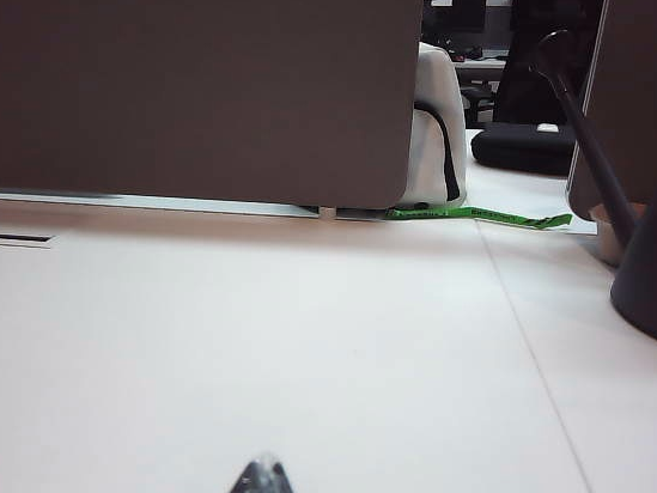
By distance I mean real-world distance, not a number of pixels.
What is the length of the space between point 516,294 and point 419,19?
12.72 inches

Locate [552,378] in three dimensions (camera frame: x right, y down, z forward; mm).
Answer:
(170, 100, 418)

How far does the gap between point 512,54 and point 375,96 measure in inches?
113.46

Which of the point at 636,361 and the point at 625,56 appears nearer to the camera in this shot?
the point at 636,361

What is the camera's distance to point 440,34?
3.942 meters

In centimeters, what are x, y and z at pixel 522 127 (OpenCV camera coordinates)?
(41.5, -25.5, 118.3)

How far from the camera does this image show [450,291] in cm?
54.9

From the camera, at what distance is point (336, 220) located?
0.732m

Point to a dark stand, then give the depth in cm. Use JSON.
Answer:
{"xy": [655, 265], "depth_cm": 47.9}

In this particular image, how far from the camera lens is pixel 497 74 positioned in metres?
3.560

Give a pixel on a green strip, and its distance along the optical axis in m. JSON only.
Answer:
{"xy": [476, 214], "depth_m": 0.760}

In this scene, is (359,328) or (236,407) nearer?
(236,407)

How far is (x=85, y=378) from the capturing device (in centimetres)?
39.9

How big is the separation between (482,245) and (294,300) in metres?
0.268

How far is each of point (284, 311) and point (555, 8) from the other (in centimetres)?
314.0

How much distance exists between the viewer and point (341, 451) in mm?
340

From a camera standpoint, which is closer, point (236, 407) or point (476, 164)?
point (236, 407)

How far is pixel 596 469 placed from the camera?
33.4 cm

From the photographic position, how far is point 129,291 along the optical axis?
0.529 meters
